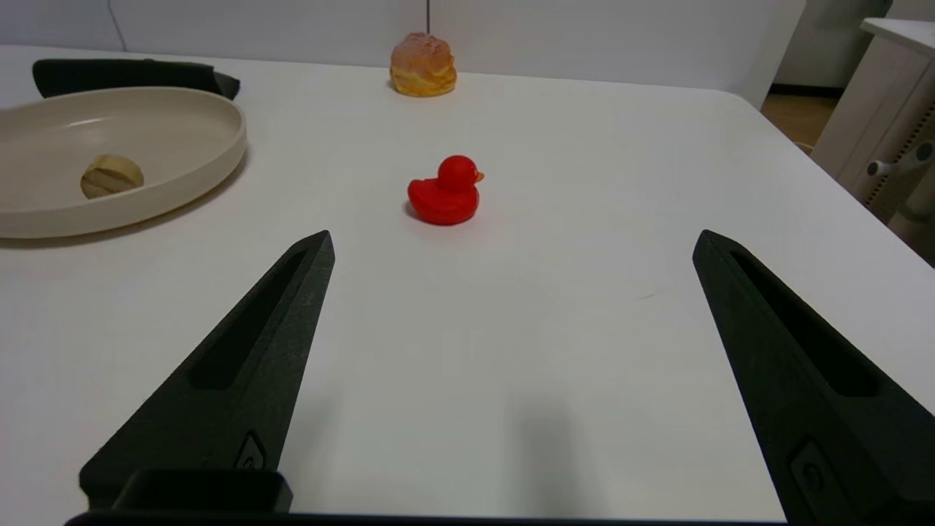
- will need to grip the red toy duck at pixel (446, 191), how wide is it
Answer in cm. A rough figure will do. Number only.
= 5
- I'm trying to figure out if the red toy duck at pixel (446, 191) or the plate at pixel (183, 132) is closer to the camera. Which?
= red toy duck
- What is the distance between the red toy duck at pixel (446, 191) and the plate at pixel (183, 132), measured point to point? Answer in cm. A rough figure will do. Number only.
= 26
